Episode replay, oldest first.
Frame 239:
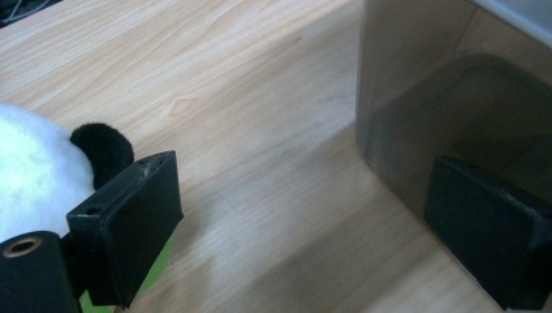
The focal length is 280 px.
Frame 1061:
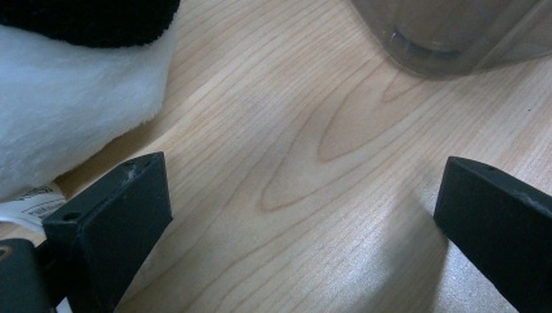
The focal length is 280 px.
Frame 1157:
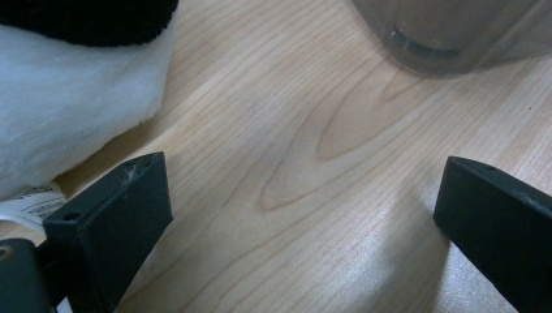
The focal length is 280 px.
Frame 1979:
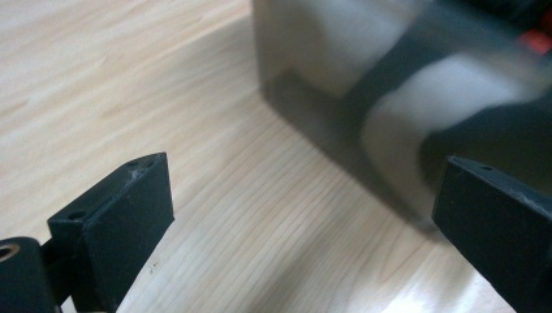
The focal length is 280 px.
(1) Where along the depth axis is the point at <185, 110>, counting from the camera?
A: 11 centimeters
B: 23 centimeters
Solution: B
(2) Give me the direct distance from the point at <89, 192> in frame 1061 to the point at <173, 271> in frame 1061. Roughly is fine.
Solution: 4 centimeters
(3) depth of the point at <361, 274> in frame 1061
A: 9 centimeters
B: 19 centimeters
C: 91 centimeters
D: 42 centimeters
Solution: A
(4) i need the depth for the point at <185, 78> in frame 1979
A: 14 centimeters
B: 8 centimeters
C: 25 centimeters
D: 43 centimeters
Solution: C
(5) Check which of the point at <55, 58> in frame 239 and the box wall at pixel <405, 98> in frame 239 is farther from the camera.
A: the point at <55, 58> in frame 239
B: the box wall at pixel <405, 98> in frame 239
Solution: A
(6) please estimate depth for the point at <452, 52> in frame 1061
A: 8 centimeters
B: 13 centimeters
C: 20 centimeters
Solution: B
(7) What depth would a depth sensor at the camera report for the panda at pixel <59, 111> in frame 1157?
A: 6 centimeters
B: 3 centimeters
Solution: A
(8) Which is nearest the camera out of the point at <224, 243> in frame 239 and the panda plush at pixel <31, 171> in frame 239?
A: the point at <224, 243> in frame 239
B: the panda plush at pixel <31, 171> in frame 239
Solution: B
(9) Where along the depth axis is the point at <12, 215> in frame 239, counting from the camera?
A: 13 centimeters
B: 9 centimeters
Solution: B
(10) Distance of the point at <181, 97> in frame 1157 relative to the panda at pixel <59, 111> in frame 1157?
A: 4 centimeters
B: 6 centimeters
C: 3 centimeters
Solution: B
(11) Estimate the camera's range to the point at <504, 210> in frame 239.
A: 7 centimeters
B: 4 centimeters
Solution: A
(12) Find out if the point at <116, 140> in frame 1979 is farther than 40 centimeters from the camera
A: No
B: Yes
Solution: A
